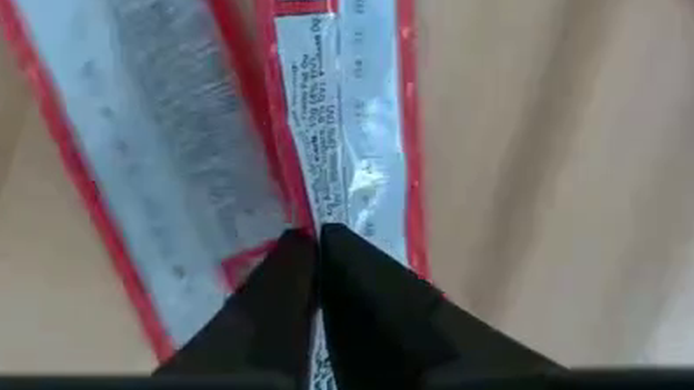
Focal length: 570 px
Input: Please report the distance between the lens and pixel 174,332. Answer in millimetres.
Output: 129mm
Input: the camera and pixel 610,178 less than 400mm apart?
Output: yes
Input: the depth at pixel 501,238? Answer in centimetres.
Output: 15.5cm
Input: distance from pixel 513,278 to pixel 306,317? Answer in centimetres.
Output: 9.9cm
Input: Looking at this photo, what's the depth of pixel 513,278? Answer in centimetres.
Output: 15.9cm
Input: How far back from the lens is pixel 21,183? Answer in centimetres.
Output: 11.8cm
